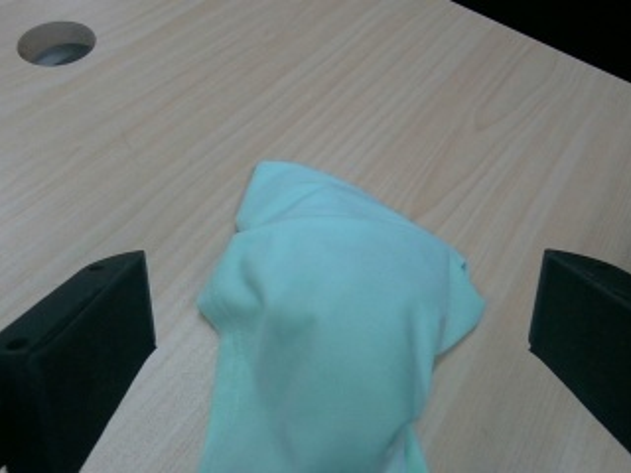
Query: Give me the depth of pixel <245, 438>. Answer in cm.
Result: 14.6 centimeters
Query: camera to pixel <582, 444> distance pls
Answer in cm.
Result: 18.7 centimeters
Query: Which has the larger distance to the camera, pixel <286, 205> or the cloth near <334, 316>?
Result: pixel <286, 205>
